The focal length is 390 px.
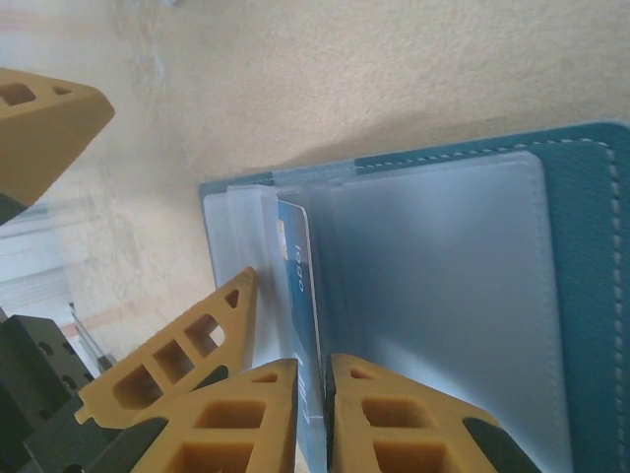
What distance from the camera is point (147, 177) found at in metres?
0.24

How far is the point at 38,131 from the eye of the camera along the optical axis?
0.15 m

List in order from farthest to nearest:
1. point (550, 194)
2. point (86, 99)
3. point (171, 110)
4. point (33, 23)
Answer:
1. point (33, 23)
2. point (171, 110)
3. point (86, 99)
4. point (550, 194)

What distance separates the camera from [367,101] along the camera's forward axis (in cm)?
10.1

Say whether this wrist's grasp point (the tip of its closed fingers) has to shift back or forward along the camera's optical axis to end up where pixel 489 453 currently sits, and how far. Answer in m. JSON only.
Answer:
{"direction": "back", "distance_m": 0.039}

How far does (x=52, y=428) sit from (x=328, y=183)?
0.10m

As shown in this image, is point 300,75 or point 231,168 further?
point 231,168

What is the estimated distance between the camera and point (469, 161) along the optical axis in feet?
0.27

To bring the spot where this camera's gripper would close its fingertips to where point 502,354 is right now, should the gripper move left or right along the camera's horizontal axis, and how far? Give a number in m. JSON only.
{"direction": "right", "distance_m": 0.041}

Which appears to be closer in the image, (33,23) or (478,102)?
(478,102)

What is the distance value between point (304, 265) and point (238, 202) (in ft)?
0.19

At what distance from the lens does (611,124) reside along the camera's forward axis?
0.06 meters

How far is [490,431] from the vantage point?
0.06 metres

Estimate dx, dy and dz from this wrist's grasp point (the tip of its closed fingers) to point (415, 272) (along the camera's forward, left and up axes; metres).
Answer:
(0.002, -0.025, 0.024)

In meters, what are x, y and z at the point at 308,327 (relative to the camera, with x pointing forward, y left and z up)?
(0.104, 0.001, -0.025)

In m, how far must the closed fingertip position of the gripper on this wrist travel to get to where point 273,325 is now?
0.05

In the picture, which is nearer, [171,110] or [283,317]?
[283,317]

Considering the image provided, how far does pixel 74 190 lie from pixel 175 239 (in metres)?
0.26

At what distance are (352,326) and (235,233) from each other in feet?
0.22

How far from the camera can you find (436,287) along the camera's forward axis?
93mm

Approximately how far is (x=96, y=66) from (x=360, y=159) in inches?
9.33

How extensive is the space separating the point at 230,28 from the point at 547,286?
12.8 centimetres

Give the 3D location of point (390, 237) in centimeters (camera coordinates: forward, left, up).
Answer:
(9.9, -2.0, -0.1)

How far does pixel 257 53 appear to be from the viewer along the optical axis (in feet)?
0.42

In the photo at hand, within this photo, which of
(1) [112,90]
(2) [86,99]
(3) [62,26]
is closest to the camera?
(2) [86,99]

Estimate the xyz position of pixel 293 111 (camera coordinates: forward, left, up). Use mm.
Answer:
(123, 6, 39)

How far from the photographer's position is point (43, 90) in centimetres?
14.7
